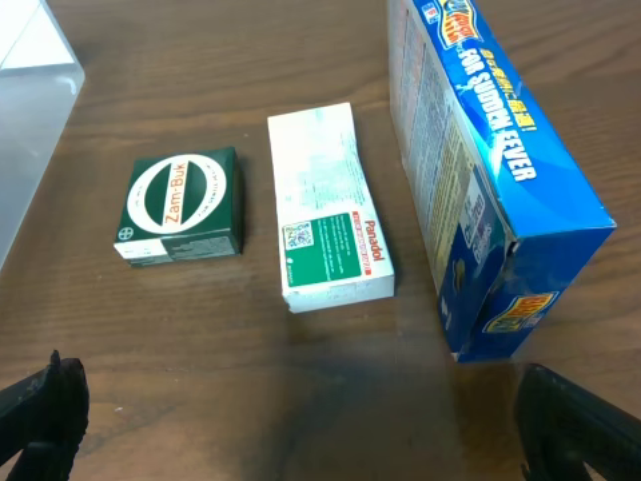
Q1. To keep the green Zam-Buk box at pixel (180, 218) in view, which half of the photo should you cover, the left or right?
A1. right

Q2. If this photo were flipped left-to-right, on which side would the green Zam-Buk box at pixel (180, 218) appear, right or left?
A2. right

